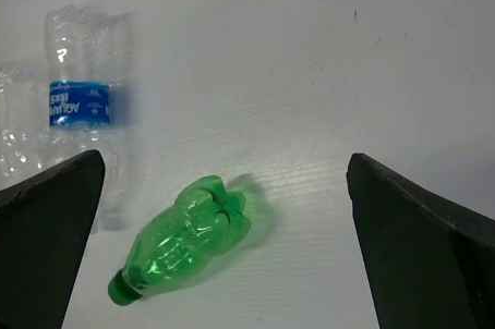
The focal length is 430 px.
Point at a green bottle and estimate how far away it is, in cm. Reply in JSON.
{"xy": [204, 224], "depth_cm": 32.6}
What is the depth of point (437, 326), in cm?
7.8
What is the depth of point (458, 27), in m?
0.317
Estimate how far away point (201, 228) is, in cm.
32.6
